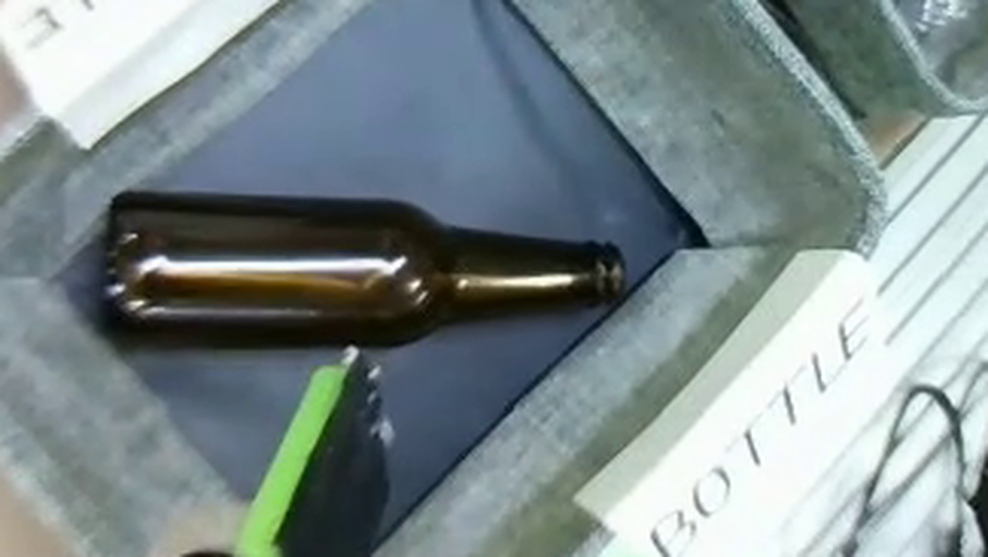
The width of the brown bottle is five centimetres.
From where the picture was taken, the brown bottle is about thirty-six centimetres away.
